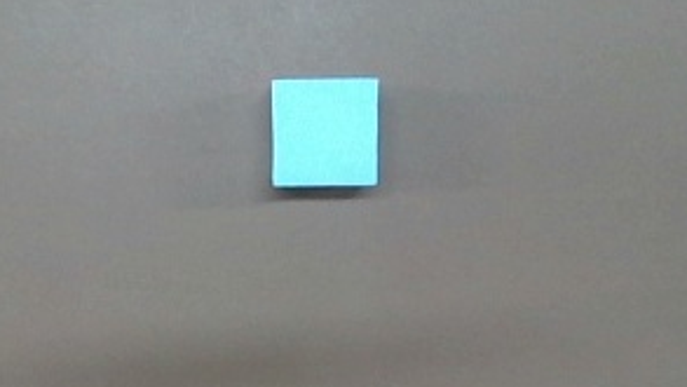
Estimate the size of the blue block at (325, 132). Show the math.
Real span ≈ 6.0 cm
Edge pixels: (325, 80), (325, 186)
Span in the image = 186 - 80 = 106 px
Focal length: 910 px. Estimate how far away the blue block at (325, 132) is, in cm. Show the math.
Depth = focal length × real span / span in the image = 910 × 6.0 / 106 = 51.5 cm
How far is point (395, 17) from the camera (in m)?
0.547
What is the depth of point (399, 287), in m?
0.579
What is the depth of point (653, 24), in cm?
54.3
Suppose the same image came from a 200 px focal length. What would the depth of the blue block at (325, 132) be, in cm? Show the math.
Depth = focal length × real span / span in the image = 200 × 6.0 / 106 = 11.3 cm
